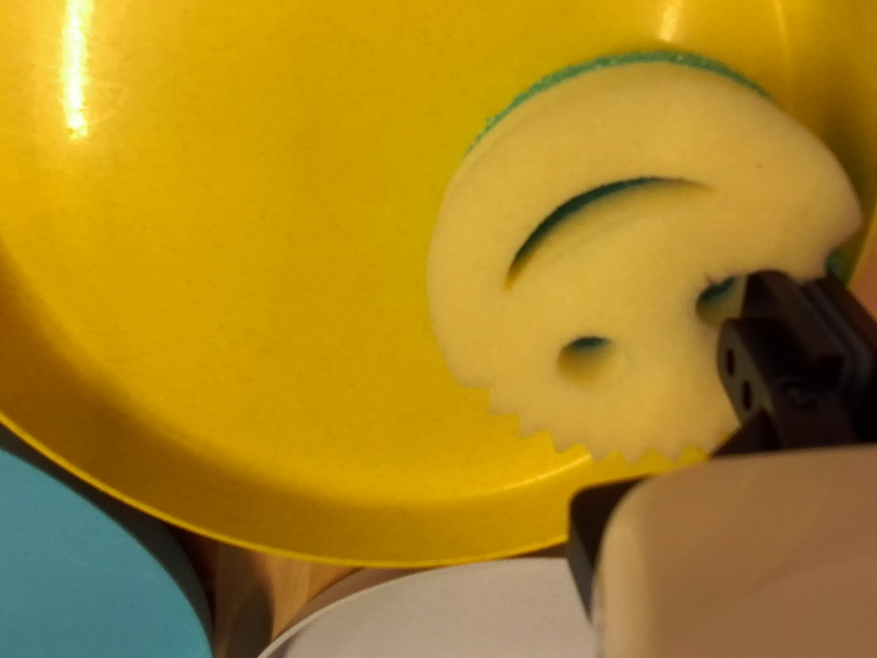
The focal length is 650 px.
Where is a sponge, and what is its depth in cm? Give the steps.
Pixel: (611, 275)
Opposite edges: (519, 422), (731, 81)
Apparent size = √((731 - 519)² + (422 - 81)²) = 402 px
Actual size ≈ 9.5 cm
Distance from the camera = focal length × actual size / apparent size = 650 × 9.5 / 402 = 15.4 cm
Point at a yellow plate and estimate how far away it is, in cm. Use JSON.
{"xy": [253, 269], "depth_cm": 18.5}
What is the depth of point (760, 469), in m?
0.077
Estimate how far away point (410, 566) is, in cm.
22.0
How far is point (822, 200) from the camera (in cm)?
13.9
